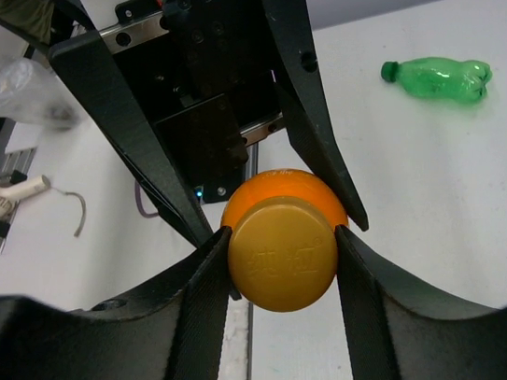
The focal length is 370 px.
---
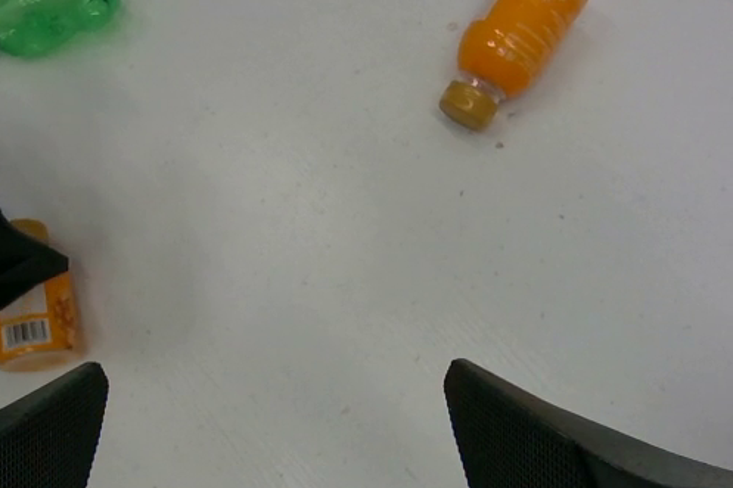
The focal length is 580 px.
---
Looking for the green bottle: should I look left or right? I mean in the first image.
right
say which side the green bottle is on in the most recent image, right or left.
left
